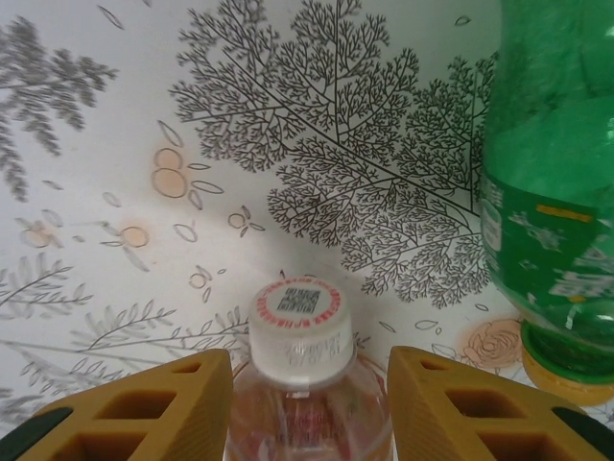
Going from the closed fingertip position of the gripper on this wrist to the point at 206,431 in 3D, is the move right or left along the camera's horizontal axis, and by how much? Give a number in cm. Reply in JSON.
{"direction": "left", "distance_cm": 2.1}

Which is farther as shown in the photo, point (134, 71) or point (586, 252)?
point (134, 71)

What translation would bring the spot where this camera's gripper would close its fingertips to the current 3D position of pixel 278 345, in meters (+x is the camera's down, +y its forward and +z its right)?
(-0.004, 0.005, -0.008)

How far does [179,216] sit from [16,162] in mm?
52

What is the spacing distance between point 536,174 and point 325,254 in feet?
0.24

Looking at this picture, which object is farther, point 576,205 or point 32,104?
point 32,104

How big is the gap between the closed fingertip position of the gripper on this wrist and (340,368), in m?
0.01

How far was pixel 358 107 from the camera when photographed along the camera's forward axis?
0.11 metres

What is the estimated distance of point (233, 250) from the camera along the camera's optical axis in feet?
0.43

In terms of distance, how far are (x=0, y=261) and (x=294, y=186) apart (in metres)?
0.11

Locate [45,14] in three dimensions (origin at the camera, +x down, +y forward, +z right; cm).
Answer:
(-5.8, 10.1, -7.0)

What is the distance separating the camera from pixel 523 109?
113 mm

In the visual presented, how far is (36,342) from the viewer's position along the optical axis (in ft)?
0.48

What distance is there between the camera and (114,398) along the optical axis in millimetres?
68

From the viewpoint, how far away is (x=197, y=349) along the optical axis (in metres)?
0.15

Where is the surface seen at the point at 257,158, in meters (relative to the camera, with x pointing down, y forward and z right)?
(-0.022, 0.119, -0.016)

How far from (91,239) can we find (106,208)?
14 millimetres

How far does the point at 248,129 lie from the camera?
0.12 m

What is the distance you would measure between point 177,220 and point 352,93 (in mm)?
70

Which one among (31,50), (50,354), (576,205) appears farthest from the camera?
(50,354)

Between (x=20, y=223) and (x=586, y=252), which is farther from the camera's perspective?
(x=20, y=223)

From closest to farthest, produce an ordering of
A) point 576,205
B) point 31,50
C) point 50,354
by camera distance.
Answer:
point 576,205 < point 31,50 < point 50,354

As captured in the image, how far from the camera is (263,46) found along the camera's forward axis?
0.10 m

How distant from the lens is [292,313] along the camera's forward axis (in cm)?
10.3

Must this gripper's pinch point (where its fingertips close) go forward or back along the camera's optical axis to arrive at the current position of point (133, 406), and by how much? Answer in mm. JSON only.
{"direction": "back", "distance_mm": 21}

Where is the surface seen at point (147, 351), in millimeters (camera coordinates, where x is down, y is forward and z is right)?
(49, 150, -64)

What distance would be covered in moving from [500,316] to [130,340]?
14.6cm
